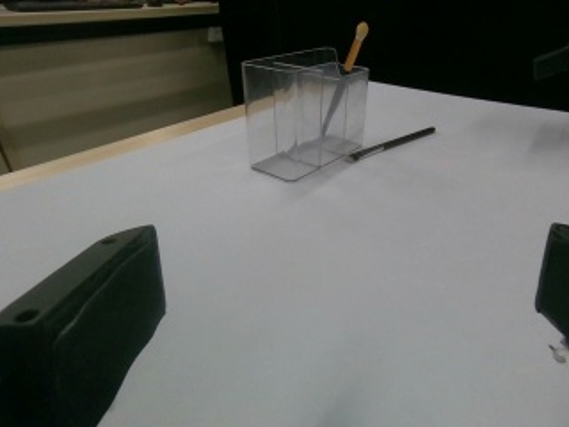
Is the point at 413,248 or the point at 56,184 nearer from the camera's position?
the point at 413,248

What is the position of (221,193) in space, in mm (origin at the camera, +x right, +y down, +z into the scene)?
(-56, -18, 350)

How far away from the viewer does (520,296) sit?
0.22 meters

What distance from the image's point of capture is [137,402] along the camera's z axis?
0.581 ft

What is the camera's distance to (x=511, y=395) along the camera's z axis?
0.558ft

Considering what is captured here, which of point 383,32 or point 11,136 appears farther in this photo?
point 11,136

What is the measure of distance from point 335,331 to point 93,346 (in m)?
0.16

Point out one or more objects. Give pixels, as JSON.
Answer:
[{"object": "brush", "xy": [345, 72]}]

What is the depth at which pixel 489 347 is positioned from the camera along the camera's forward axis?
0.19m

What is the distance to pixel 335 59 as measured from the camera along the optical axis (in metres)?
0.41

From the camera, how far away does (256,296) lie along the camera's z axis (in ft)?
0.77

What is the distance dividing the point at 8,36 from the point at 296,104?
3.390 feet

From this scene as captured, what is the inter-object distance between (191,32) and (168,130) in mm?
1245

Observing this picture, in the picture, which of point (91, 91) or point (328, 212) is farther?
point (91, 91)

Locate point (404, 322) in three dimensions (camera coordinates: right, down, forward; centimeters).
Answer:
(6.7, 6.1, 21.1)

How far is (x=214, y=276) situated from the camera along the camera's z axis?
9.88 inches

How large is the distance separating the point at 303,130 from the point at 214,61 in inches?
60.87

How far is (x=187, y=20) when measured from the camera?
4.712ft
